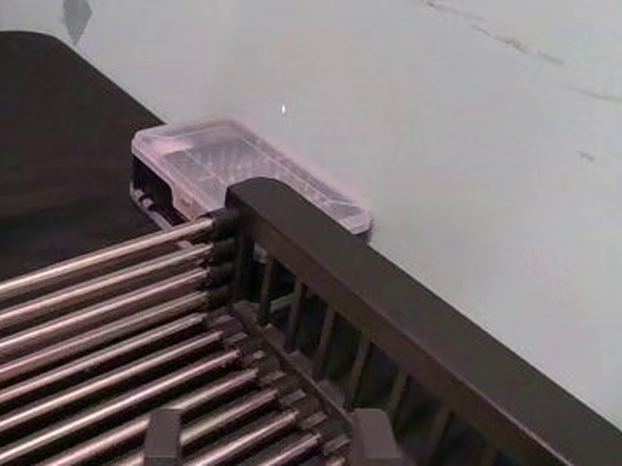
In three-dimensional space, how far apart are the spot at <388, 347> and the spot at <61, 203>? 29.2 cm
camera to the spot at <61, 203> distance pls 47.6 cm
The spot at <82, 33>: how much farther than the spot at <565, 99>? 39.8 cm
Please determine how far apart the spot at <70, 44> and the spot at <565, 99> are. 59.6 cm
